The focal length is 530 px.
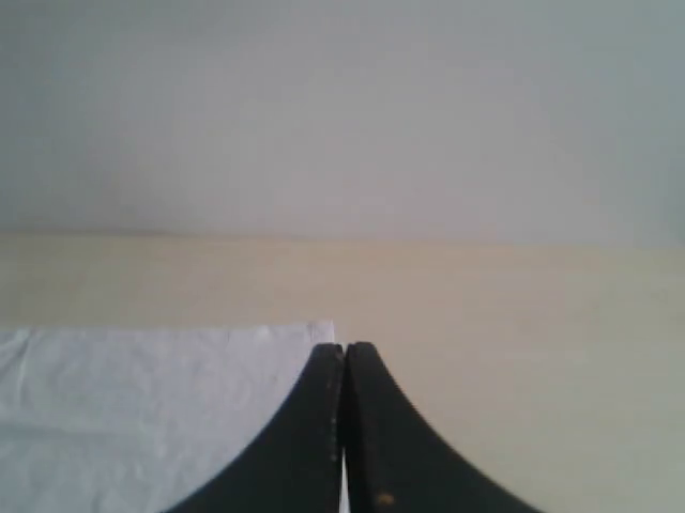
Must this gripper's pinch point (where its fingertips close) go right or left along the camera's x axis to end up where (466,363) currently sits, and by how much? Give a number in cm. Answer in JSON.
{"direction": "right", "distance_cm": 11.6}

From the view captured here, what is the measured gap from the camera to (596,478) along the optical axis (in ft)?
1.37

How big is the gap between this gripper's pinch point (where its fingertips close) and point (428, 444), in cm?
4.5

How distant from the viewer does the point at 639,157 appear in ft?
1.74

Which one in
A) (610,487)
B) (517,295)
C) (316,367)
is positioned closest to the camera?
(316,367)

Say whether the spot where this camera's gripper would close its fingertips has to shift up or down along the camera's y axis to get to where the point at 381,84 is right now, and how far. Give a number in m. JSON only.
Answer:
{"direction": "up", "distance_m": 0.171}

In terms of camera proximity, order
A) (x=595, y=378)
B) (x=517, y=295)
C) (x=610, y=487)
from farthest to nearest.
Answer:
1. (x=517, y=295)
2. (x=595, y=378)
3. (x=610, y=487)

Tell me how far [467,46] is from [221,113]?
233mm

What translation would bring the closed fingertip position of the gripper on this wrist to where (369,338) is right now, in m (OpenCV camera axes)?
(0.026, 0.066, 0.393)

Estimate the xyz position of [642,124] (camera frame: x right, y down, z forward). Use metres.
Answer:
(0.284, -0.106, 0.502)

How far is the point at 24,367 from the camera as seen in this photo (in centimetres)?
47.2

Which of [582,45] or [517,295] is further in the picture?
[517,295]

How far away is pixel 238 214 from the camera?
60.6 cm

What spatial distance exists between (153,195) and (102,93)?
0.13m

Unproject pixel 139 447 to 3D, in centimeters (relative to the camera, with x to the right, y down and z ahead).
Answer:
(-15.8, 16.6, 41.9)

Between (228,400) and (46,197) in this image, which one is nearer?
(228,400)

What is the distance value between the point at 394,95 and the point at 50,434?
40.6 cm

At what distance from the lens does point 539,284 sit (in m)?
0.58

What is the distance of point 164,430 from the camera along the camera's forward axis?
1.414ft

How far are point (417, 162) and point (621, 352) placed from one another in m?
0.27

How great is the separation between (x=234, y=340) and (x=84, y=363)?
13.3 centimetres

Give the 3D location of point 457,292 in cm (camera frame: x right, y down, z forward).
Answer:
(12.5, 6.0, 56.8)

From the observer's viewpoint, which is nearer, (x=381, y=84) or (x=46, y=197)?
(x=381, y=84)

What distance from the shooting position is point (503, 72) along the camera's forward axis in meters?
0.47

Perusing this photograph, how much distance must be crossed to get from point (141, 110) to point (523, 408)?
17.40 inches

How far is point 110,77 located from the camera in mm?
481

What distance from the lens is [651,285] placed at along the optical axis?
0.59m
